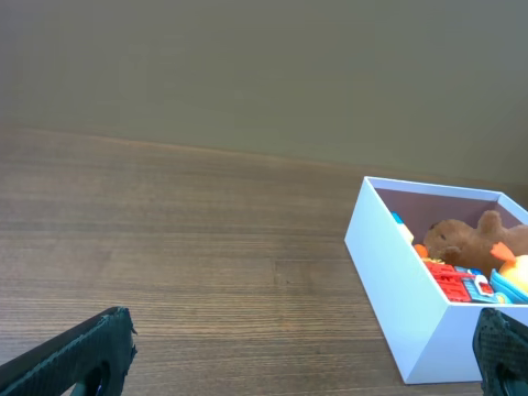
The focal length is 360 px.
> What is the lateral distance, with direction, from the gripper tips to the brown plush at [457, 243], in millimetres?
Right by 158 millimetres
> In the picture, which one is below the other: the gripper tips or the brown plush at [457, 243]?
The gripper tips
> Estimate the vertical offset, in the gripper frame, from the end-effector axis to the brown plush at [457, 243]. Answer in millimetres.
Down by 133 millimetres
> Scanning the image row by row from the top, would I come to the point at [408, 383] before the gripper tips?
No
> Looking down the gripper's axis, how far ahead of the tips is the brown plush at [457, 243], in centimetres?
24.3 centimetres
